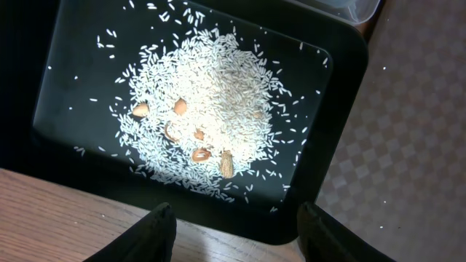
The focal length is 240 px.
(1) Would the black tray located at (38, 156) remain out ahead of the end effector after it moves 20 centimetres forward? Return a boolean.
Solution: False
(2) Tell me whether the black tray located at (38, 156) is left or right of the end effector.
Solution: Left
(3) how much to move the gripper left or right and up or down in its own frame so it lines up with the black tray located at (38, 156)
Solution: Left: 17.5 centimetres and down: 4.0 centimetres
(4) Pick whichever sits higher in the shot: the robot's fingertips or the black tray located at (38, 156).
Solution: The black tray located at (38, 156)
